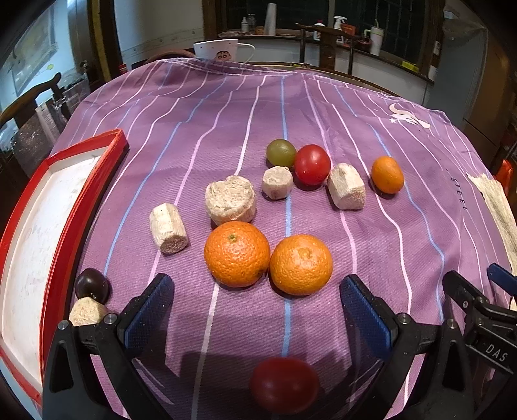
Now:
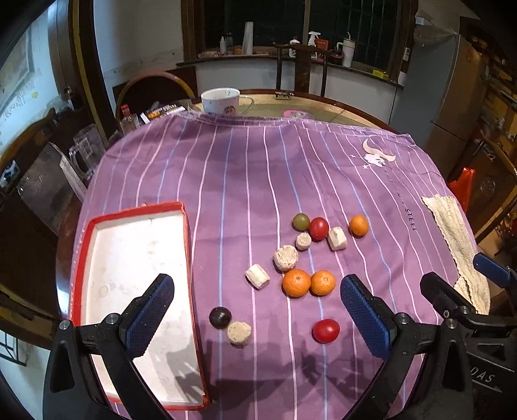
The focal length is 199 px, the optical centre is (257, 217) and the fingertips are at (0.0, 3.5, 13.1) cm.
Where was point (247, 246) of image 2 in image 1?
[180, 182]
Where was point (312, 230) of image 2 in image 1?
[298, 165]
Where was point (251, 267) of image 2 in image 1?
[158, 206]
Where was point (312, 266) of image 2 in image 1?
[289, 228]
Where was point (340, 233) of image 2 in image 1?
[351, 171]
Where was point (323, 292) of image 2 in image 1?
[297, 285]
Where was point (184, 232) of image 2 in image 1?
[103, 161]
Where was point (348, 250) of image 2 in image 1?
[367, 212]
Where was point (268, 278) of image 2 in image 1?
[179, 230]
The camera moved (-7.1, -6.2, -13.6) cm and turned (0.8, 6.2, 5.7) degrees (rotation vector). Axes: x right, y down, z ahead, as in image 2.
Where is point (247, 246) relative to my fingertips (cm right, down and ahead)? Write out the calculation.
Same point in image 1: (180, 182)
Lens distortion: small
With the camera's turn undone = (180, 182) rotated by (-0.8, -6.2, -5.7) degrees = (151, 192)
Parallax in x = 151 - 247 = -96 px
Pixels from centre = 151 - 257 = -106 px
Depth = (focal length * move right - pixels from centre * move ahead) / parallax = (199 * (-7.1) - (-106) * (-13.6)) / (-96) = (-1412.9 - 1441.6) / (-96) = -2854.5 / (-96) = 29.7 cm
Right of the camera = (x - centre x) * depth / focal length = (247 - 257) * 29.7 / 199 = -1.5 cm
Down from the camera = (y - centre y) * depth / focal length = (246 - 217) * 29.7 / 199 = 4.3 cm
Offset = (right, down, depth) - fingertips = (-1.5, 4.3, 29.7) - (0.0, 3.5, 13.1) = (-1.5, 0.8, 16.6) cm
Would closing now pinch that exact spot? no
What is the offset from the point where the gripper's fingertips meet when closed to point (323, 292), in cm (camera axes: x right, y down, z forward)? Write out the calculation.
Same point in image 1: (297, 285)
Lens distortion: too large to triangulate
Depth by eye ~ 23.1 cm
Right of the camera ~ 8.5 cm
Down from the camera ~ 9.6 cm
Offset = (right, down, depth) - fingertips = (8.5, 9.6, 23.1) - (0.0, 3.5, 13.1) = (8.5, 6.1, 10.0) cm
Would closing now pinch that exact spot? no
